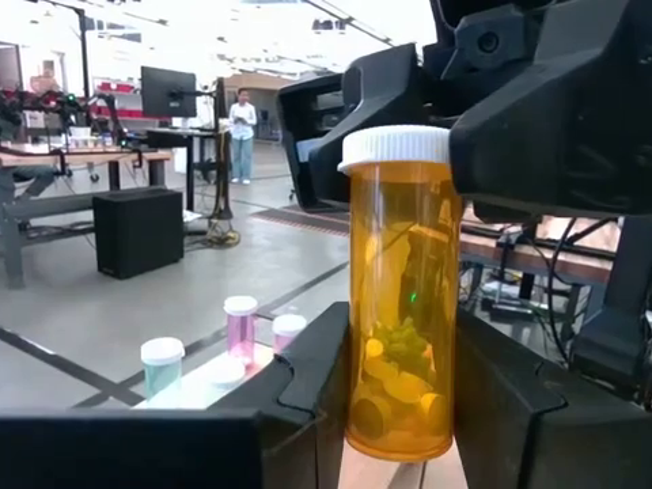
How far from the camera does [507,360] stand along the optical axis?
0.236ft

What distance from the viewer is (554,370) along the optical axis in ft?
0.22

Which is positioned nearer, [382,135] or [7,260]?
[382,135]

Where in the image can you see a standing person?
(241, 133)

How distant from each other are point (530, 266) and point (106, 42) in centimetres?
501.9

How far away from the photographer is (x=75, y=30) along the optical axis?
434.5 cm

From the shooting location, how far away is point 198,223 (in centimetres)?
423.9

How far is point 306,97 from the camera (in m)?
0.16

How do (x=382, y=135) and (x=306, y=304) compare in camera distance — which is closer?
(x=382, y=135)

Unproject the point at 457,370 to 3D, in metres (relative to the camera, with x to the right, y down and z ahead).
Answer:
(0.026, 0.025, 0.086)

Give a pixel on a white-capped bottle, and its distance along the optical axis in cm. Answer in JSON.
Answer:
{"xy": [239, 326], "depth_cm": 38.9}

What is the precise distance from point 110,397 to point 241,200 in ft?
12.80

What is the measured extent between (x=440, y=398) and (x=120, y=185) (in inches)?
164.67

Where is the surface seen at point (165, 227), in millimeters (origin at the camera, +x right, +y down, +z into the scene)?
(-1181, -125, 3353)

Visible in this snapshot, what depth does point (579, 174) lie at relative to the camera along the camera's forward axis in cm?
9.6

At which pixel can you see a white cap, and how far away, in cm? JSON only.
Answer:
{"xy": [397, 147], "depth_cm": 8.5}

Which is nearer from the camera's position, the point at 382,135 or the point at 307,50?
the point at 382,135

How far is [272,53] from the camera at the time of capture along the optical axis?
5333 millimetres

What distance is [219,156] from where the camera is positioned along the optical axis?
443.9 cm

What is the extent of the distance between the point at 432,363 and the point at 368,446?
20 mm
